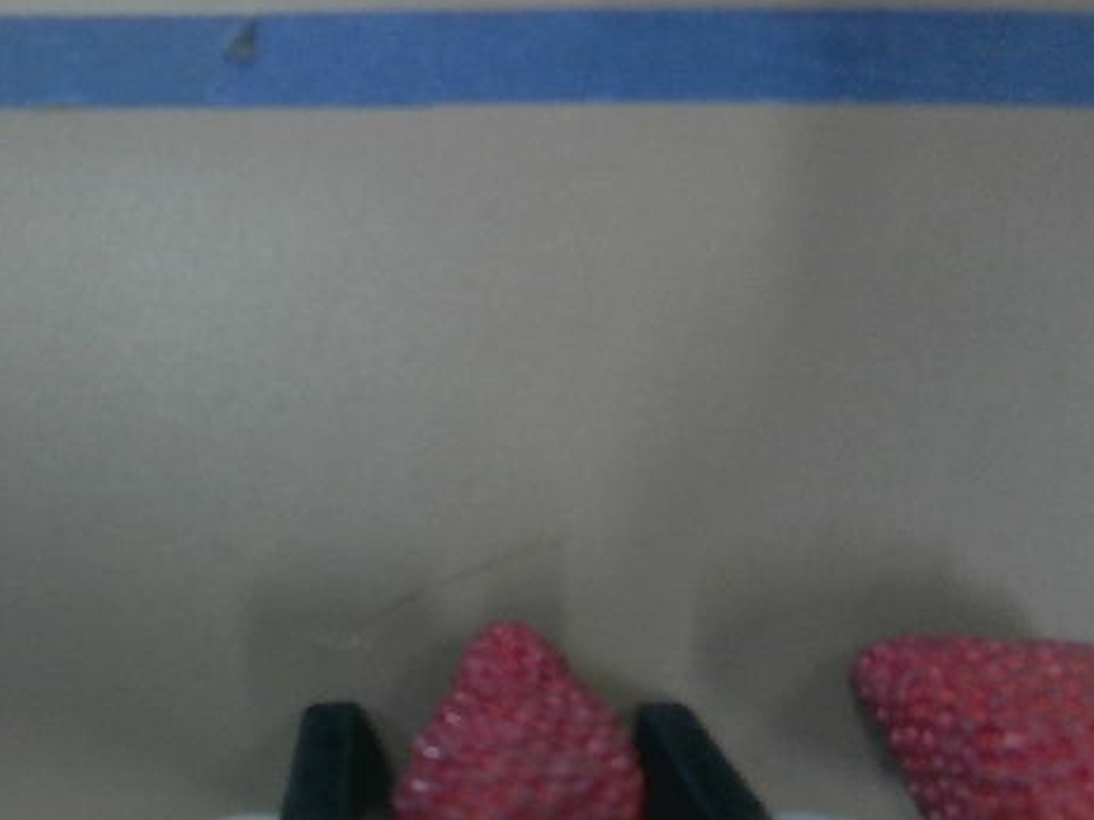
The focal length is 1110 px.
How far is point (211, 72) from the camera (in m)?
0.124
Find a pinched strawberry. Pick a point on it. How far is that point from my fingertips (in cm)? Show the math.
Where the fingertips would meet: pixel (502, 781), depth ≈ 15.9 cm
Pinched strawberry: pixel (521, 778), depth ≈ 12.5 cm
Ahead = object depth − fingertip depth = 12.5 − 15.9 = -3.4 cm
Right of the fingertips ≈ 0.0 cm
Down from the fingertips ≈ -0.9 cm
Straight-line distance = √(ahead² + right² + down²) = √((-3.4)² + 0.0² + (-0.9)²) = 3.5 cm
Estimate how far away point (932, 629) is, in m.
0.142
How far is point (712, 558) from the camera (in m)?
0.140
